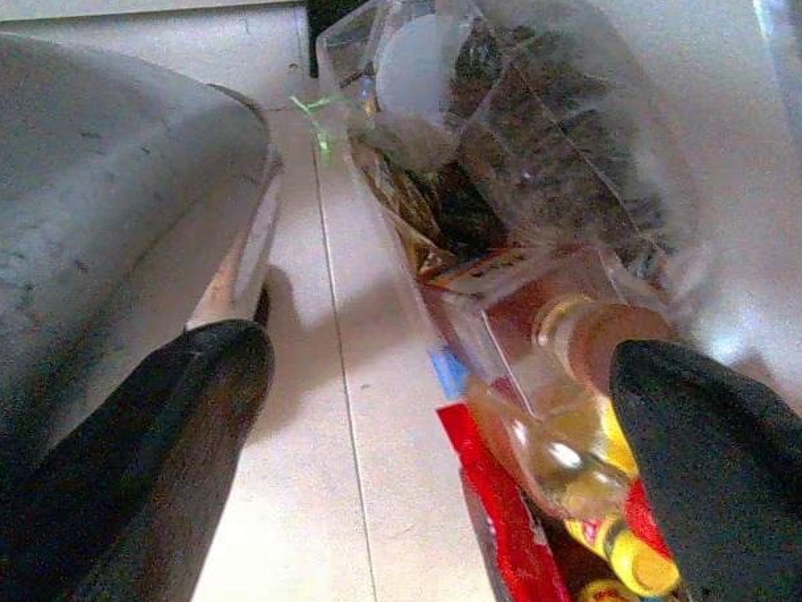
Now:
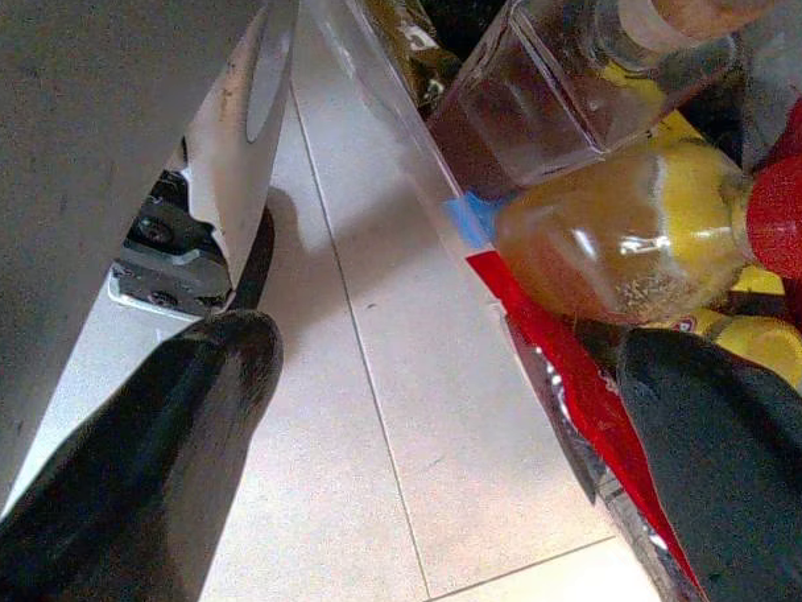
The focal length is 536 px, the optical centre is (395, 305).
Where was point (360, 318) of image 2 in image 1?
[353, 396]
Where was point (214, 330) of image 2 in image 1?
on the gripper
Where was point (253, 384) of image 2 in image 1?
on the gripper
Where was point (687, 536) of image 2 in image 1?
on the gripper
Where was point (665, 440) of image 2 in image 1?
on the gripper
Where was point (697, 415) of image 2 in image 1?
on the gripper
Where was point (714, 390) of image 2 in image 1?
on the gripper
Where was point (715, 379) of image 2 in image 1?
on the gripper
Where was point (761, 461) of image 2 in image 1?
on the gripper
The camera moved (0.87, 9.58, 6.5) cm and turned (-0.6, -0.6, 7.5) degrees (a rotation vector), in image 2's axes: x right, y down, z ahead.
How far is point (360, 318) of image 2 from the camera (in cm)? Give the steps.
In image 1: (353, 396)
Lens distortion: small
Corrected for the turn = (353, 396) rotated by (0.6, 0.6, -7.5) degrees = (371, 395)
Shift in y = 395 − 318 = 77 px
Pixels from centre = 395 − 305 = 90 px
Depth = (focal length × move down − pixels from centre × move ahead) / shift = (536 × 9.58 − 90 × 6.5) / 77 = (5134.88 − 585) / 77 = 4549.88 / 77 = 59.1 cm
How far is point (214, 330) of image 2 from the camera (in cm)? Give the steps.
In image 1: it moves with the camera, so can't triangulate
Depth by eye ≈ 8.1 cm
